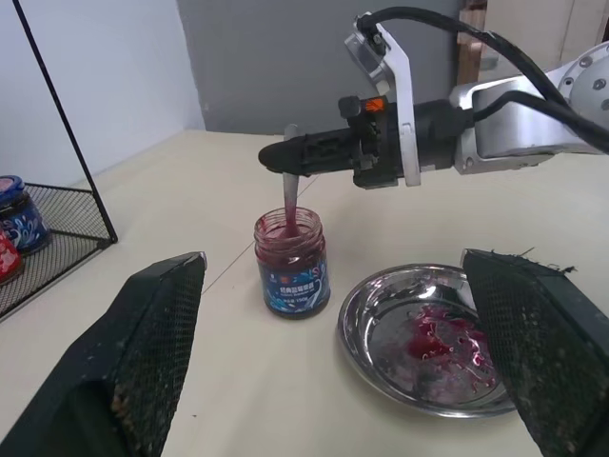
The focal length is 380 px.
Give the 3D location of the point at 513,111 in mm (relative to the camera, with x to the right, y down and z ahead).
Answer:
(124, -71, 220)

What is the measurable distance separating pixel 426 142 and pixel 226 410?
0.221 m

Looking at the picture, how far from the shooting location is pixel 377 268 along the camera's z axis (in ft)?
1.183

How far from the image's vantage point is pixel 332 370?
0.879 feet

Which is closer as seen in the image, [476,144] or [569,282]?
[569,282]

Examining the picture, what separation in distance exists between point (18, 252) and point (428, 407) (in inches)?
17.43

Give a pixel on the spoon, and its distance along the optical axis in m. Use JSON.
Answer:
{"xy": [288, 190], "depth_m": 0.286}

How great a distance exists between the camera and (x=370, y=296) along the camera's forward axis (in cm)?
30.3

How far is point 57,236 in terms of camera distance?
0.473m

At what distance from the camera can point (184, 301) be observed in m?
0.083

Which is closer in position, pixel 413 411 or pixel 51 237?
pixel 413 411

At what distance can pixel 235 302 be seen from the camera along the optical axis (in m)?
0.343

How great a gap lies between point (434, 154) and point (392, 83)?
55mm

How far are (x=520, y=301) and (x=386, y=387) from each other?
17.9 cm

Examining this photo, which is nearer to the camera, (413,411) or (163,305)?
(163,305)

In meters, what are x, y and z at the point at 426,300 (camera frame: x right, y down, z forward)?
(0.101, 0.056, 0.308)

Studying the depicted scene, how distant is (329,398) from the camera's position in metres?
0.250

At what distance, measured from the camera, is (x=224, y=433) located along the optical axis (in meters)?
0.237
